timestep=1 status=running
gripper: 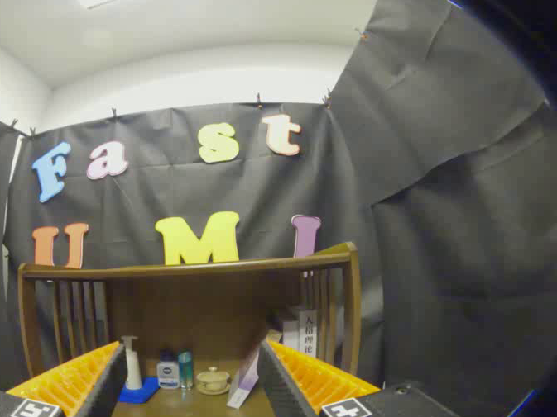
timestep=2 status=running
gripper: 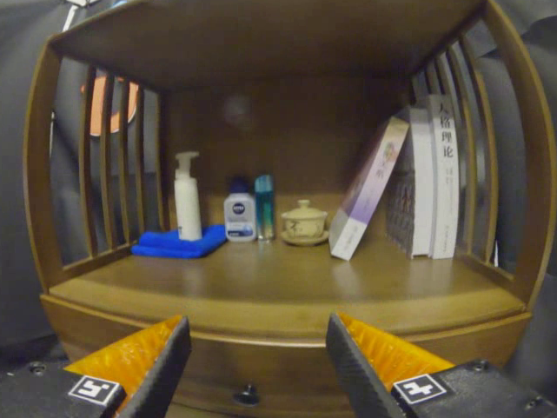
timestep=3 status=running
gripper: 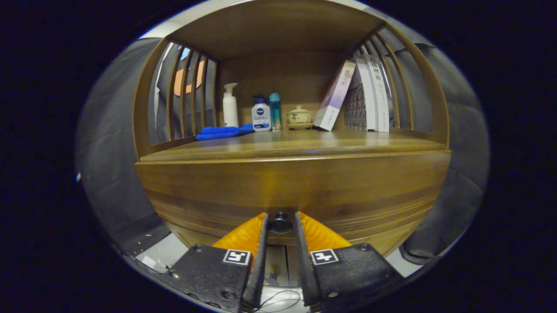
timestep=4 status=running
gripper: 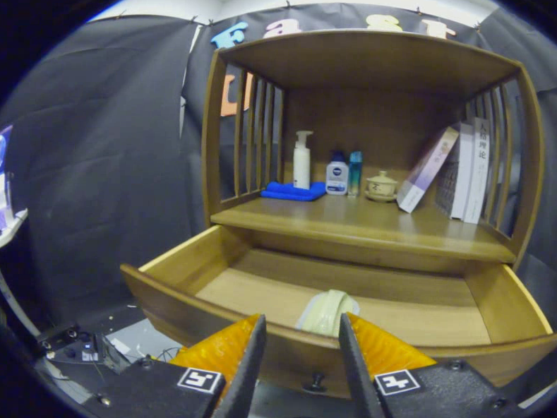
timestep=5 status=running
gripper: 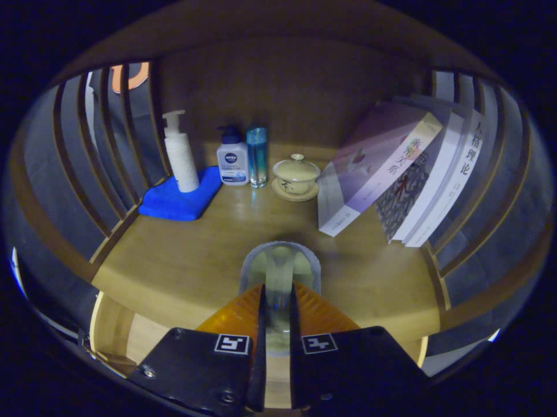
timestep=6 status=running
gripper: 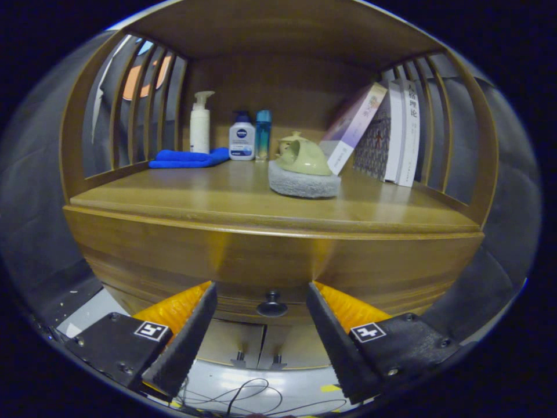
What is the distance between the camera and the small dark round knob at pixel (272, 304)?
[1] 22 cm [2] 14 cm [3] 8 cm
[2] 14 cm
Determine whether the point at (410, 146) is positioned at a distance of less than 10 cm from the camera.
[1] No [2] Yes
[1] No
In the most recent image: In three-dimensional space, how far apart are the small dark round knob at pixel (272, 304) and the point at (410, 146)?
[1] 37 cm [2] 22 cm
[1] 37 cm
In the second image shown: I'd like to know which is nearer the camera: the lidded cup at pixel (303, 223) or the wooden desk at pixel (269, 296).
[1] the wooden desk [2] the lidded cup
[1] the wooden desk
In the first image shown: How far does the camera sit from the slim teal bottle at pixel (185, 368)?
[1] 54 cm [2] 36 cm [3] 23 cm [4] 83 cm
[1] 54 cm
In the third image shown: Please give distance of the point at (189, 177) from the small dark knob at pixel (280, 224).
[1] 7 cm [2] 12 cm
[2] 12 cm
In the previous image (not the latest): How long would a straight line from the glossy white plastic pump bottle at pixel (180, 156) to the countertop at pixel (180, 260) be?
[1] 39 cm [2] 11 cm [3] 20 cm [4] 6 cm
[3] 20 cm
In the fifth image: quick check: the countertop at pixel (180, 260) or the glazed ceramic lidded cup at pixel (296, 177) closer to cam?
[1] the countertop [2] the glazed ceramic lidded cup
[1] the countertop
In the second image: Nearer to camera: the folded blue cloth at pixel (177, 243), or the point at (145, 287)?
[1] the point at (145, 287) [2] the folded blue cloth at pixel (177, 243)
[1] the point at (145, 287)
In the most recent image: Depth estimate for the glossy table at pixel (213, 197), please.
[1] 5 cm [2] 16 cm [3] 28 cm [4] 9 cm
[2] 16 cm
